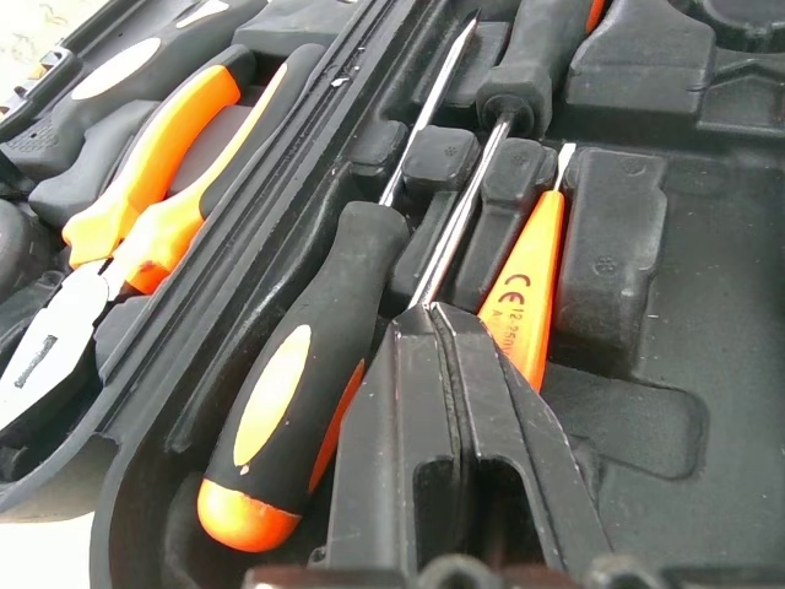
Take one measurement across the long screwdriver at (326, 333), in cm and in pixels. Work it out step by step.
Physical span: about 9.5 cm
Edge pixels: (229, 545), (399, 175)
Span in pixels = sqrt((399 - 229)^2 + (545 - 175)^2) = 407 px
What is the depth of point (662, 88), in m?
0.128
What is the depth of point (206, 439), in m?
0.102
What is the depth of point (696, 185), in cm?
12.6
